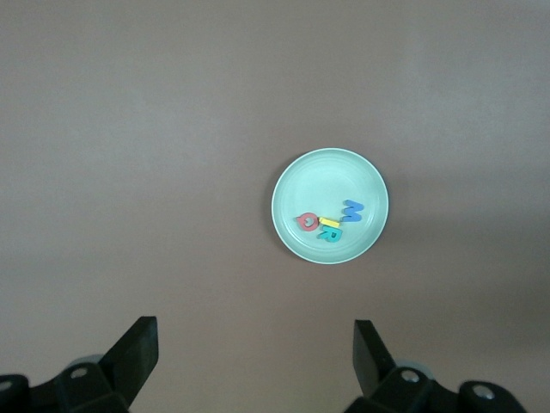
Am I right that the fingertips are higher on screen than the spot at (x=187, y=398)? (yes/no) Yes.
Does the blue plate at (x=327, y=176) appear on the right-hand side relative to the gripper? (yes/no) Yes
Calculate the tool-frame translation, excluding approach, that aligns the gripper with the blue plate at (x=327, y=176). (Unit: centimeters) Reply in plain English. The sideways and vertical offset from the gripper's axis to the blue plate at (x=327, y=176) is 9.6 centimeters to the right and 8.4 centimeters up.
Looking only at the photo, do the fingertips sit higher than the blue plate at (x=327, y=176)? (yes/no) No.
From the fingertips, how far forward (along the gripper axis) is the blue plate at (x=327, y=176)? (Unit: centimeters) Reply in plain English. The axial distance from the jaws to the blue plate at (x=327, y=176) is 42.2 centimeters.
